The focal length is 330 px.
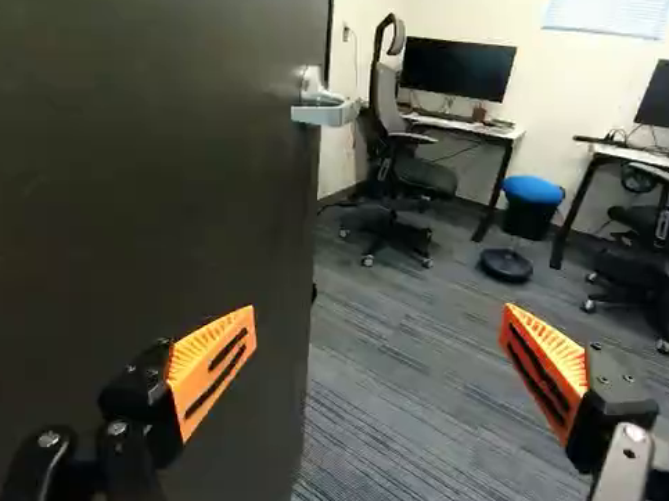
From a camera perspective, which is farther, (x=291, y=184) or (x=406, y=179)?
(x=406, y=179)

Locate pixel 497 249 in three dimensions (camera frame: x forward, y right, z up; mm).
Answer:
(2031, 1055, 4)

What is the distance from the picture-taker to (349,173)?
281.6 cm

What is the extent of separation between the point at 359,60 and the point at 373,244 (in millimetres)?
1374

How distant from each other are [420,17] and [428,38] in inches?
6.63

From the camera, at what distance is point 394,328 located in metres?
1.508

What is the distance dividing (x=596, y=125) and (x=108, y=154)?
2808mm

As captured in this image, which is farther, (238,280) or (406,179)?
(406,179)

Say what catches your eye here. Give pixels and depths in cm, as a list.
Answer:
- office chair (402,170): 182.1 cm
- blue-topped stool (532,193): 160.7 cm
- dark door (122,184): 21.7 cm

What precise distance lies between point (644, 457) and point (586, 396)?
22mm

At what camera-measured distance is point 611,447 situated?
92mm

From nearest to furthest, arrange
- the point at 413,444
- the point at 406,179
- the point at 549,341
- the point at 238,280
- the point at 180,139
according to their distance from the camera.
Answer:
1. the point at 549,341
2. the point at 180,139
3. the point at 238,280
4. the point at 413,444
5. the point at 406,179

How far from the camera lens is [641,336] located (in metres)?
1.513

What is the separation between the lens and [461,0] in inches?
89.56

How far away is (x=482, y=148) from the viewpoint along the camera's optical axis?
258.1cm

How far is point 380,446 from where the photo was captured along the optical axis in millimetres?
1051

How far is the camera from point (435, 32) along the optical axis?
245.2 centimetres

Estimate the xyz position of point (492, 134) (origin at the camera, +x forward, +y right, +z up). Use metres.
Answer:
(2.017, 1.022, 0.750)
